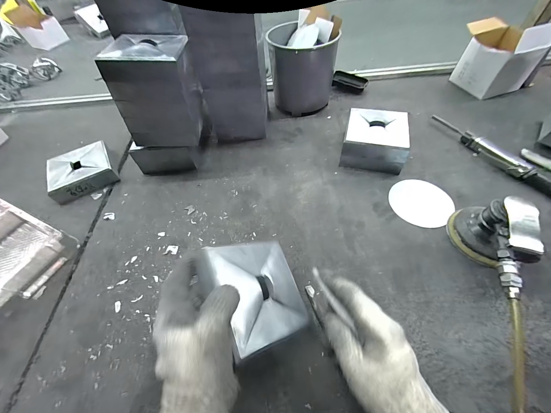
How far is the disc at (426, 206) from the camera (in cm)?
47.6
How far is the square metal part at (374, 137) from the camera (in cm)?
53.9
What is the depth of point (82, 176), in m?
0.537
